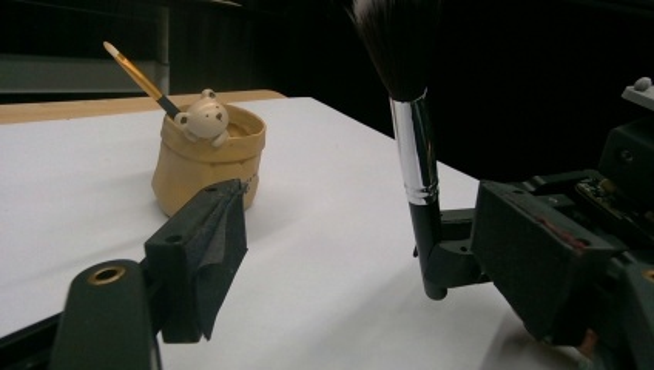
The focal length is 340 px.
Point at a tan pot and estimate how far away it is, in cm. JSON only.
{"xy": [196, 165], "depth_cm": 23.6}
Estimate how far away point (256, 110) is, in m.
0.515
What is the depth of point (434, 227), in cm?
13.7
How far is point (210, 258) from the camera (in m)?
0.075
